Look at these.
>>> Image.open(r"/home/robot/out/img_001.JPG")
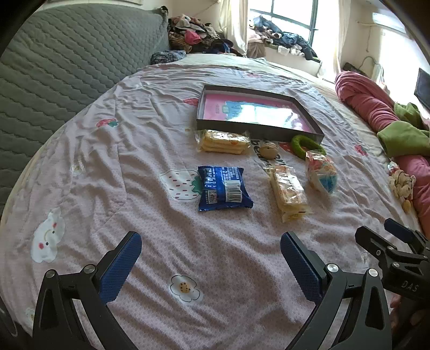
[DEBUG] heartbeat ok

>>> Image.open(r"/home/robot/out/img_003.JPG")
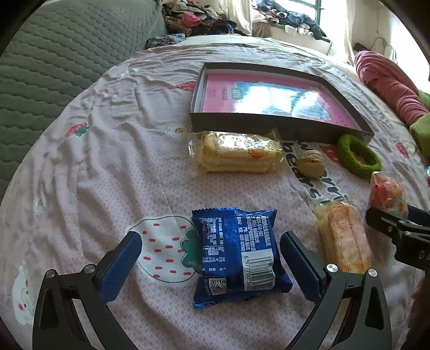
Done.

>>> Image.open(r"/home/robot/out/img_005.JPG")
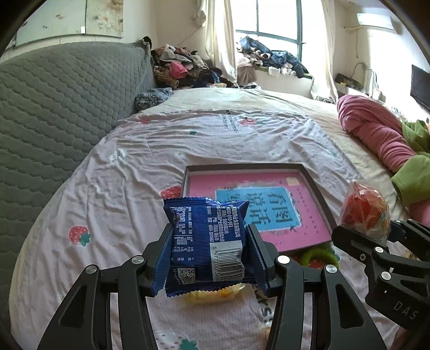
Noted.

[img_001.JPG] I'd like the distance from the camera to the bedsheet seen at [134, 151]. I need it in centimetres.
27.4
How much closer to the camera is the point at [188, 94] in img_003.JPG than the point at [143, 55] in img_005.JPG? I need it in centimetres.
79.1
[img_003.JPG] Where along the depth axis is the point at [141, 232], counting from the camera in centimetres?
12.9
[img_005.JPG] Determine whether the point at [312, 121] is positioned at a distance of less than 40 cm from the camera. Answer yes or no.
No
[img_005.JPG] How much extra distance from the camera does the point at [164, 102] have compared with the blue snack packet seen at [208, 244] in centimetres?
92.2
